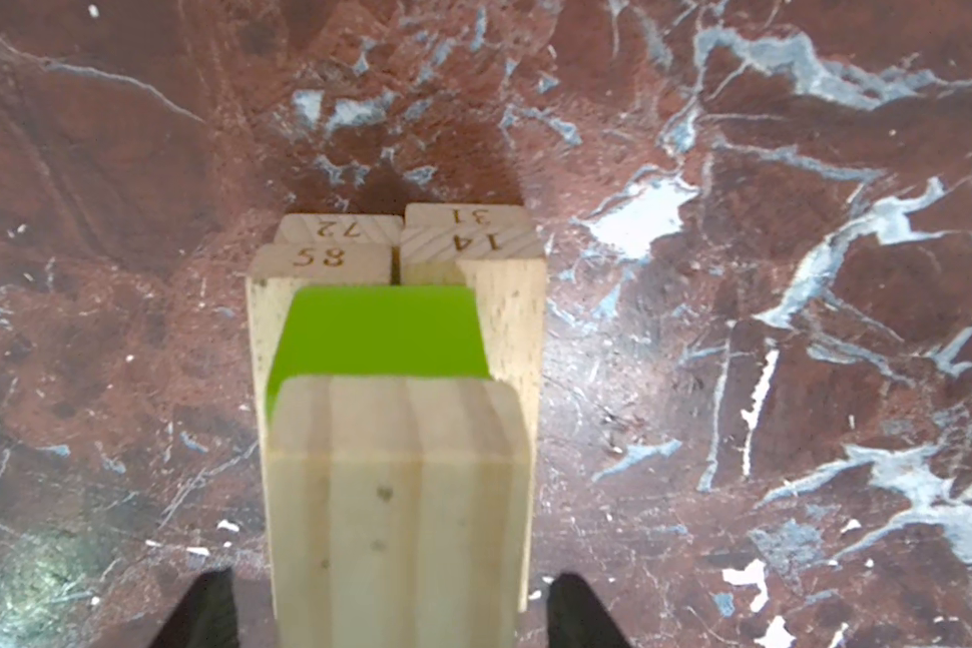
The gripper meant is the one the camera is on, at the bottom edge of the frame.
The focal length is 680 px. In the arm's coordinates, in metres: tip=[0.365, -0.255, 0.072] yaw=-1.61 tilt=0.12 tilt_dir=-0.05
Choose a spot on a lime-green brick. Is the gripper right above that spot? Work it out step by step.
Lime-green brick: pixel (354, 328)
Spot straight below the gripper: (394, 624)
Error right in the picture ~ -0.006 m
Error up in the picture ~ 0.034 m
Picture right, in the arm's axes = (cos(yaw), sin(yaw)) = (cos(-1.61), sin(-1.61)) = (-0.039, -0.999)
Picture up, in the arm's axes = (-sin(yaw), cos(yaw)) = (0.999, -0.039)
Move = error right * picture right + error up * picture up = -0.006 * (-0.039, -0.999) + 0.034 * (0.999, -0.039) = (0.034, 0.005) m
New position = tip + move = (0.365, -0.255) + (0.034, 0.005) = (0.399, -0.250) m
Distance to move = sqrt(0.034**2 + 0.005**2) = 0.034 m
Lined up (within 0.02 m)? 0.034 >= 0.02, so no
